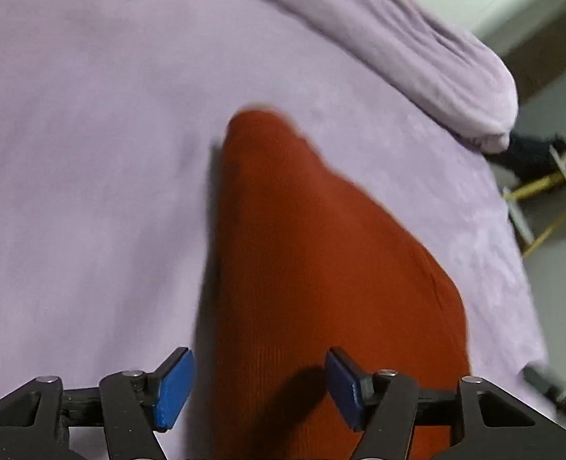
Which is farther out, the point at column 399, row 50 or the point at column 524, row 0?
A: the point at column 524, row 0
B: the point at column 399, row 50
A
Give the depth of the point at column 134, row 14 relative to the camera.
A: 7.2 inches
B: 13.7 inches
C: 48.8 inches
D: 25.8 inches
B
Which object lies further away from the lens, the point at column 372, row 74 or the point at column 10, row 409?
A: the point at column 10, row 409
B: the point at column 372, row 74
B
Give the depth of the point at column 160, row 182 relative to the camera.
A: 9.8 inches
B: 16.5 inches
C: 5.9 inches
A
